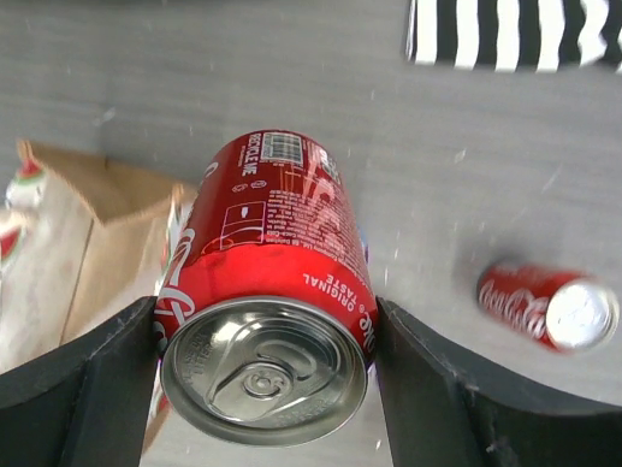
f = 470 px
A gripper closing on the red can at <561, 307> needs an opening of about 6 cm.
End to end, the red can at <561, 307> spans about 12 cm.
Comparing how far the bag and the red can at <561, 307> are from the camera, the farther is the bag.
